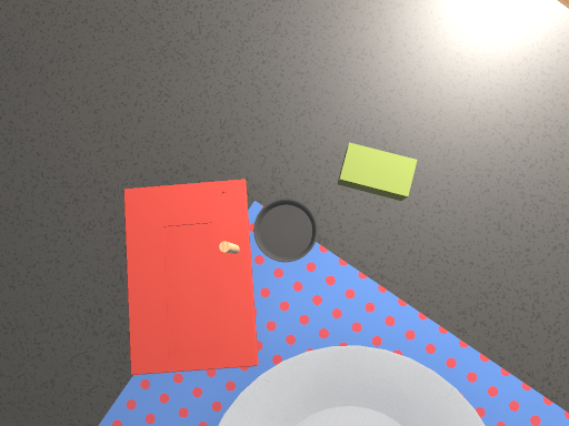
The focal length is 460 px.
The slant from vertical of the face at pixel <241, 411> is 73°.
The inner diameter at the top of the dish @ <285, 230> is 4.9 centimetres.
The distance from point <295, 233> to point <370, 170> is 7.9 centimetres.
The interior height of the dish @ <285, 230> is 1.1 centimetres.
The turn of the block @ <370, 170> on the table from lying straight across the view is 15°.
